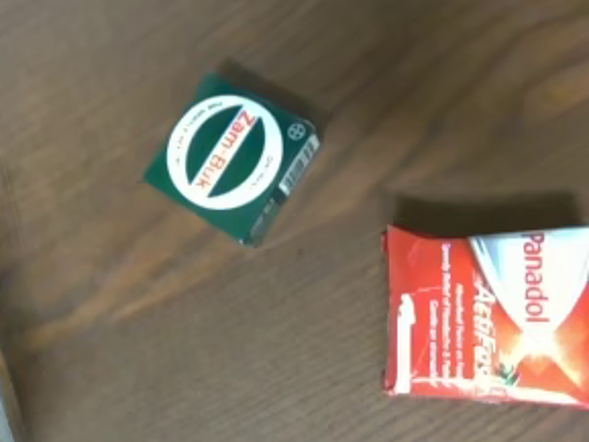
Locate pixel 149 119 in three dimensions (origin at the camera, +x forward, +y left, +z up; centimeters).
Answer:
(34.9, 7.7, 5.4)

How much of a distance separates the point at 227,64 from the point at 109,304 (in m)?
0.139

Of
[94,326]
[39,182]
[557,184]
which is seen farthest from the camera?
[39,182]

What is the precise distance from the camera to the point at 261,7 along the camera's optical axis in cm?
35.2

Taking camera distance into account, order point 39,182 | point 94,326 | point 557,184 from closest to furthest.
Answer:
1. point 557,184
2. point 94,326
3. point 39,182

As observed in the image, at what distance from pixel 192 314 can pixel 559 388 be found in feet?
0.538

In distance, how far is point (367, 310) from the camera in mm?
306

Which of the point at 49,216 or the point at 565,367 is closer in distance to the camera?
the point at 565,367

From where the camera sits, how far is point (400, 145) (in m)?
0.321

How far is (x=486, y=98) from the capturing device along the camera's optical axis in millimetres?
318

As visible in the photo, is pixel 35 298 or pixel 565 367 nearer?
pixel 565 367

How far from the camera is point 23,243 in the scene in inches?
13.60

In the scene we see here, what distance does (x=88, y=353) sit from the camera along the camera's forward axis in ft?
1.066

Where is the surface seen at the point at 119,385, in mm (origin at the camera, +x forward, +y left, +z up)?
(318, 86, -81)

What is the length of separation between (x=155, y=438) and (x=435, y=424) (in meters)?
0.128

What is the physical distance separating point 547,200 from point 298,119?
11.8 cm

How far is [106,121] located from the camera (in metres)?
0.353

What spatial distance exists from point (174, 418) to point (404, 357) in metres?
0.117

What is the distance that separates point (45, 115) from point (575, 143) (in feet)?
0.894

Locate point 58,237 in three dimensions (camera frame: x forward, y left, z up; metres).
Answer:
(0.343, 0.125, -0.009)

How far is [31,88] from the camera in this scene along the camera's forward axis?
0.367 m

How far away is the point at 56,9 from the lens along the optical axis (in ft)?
1.234
